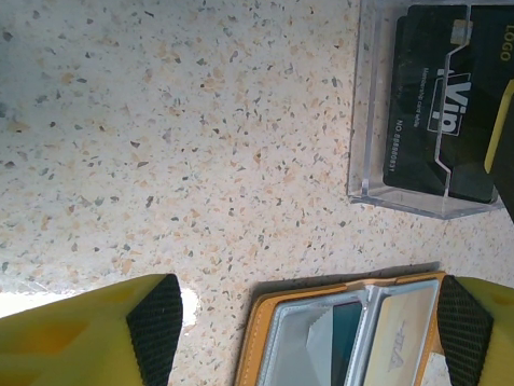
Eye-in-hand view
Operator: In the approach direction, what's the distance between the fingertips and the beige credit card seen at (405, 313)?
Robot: 0.113 metres
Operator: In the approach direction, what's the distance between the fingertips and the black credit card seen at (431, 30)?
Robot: 0.128 metres
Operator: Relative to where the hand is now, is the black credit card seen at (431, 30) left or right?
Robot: right
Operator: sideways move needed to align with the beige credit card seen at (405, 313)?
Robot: right 0.059 metres
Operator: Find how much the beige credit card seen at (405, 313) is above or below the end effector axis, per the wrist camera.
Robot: down 0.135 metres
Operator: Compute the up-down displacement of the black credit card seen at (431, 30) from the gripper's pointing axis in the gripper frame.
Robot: up 0.031 metres
